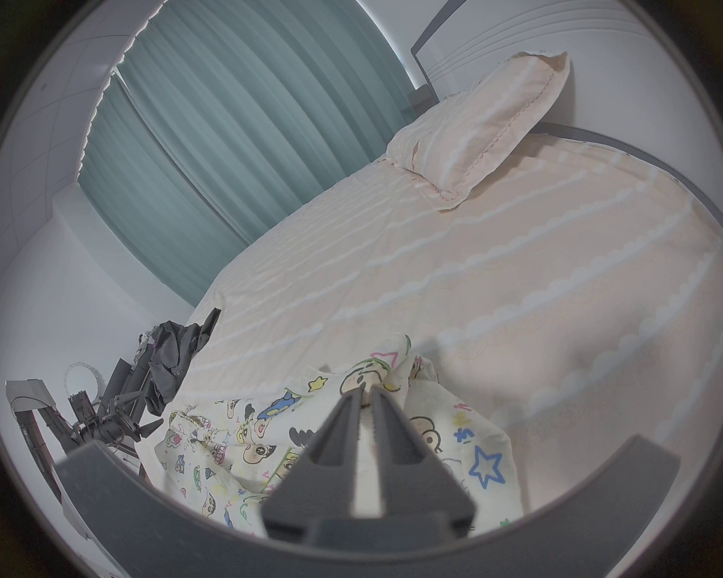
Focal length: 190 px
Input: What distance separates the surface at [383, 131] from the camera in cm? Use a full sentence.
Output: Judging by eye, the surface at [383, 131] is 113 cm from the camera.
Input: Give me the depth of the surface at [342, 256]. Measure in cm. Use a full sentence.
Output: The camera's distance to the surface at [342, 256] comes out to 37 cm.
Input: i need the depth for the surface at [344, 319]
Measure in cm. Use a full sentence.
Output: The distance from the camera to the surface at [344, 319] is 25 cm.
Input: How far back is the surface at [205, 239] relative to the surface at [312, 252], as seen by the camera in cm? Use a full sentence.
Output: From the viewpoint, the surface at [205, 239] is farther than the surface at [312, 252] by approximately 105 cm.
